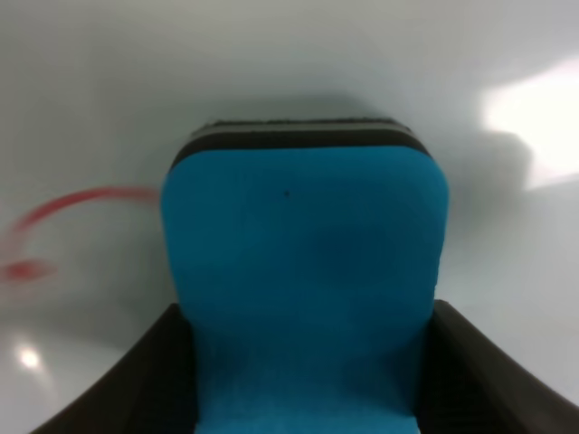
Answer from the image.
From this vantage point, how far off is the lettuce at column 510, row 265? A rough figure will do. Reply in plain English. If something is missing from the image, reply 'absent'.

absent

Camera distance of pixel column 23, row 49? A rough figure will do. Reply in plain English.

Pixel column 23, row 49 sits about 119 millimetres away.

What's the camera's distance to pixel column 35, row 206? A rough figure will do. Reply in plain English.

It's roughly 135 millimetres from the lens.

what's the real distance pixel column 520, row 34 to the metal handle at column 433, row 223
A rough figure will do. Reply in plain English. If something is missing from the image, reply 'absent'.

absent

How far into the scene is the eraser at column 304, row 289, counting from the camera? A rough figure will do. Reply in plain English. If something is missing from the image, reply 'absent'.

Close to 115 millimetres.

